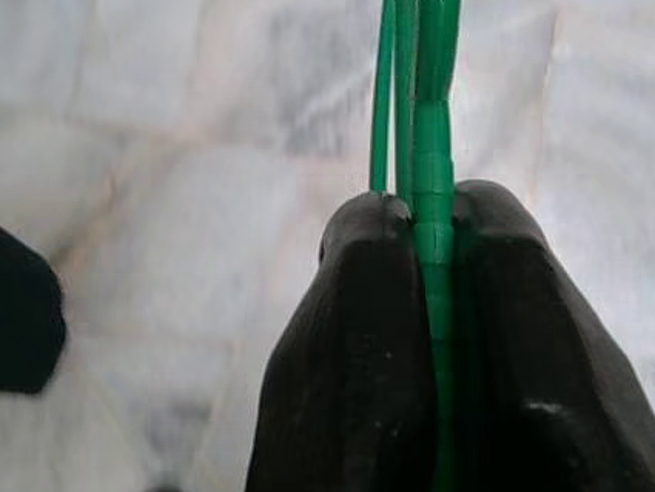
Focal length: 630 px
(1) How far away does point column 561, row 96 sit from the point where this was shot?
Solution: About 27.1 inches from the camera.
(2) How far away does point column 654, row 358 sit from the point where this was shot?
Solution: About 24.5 inches from the camera.
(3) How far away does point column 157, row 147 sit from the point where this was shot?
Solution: About 28.8 inches from the camera.
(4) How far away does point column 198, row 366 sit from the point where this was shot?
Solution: About 25.8 inches from the camera.
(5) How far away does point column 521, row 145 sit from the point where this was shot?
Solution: About 26.7 inches from the camera.
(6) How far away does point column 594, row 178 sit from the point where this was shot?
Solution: About 26.2 inches from the camera.
